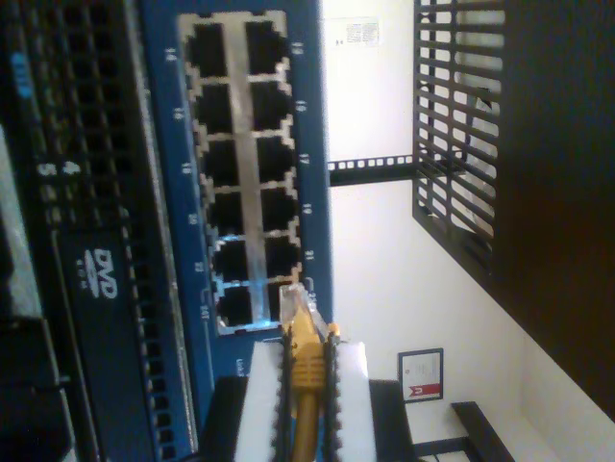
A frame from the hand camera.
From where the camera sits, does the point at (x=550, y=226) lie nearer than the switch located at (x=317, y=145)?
No
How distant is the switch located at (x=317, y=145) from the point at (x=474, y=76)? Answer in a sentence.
They're about 12.0 inches apart.
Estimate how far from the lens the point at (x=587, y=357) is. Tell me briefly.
12.6 inches.
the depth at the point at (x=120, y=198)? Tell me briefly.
5.6 inches, roughly.
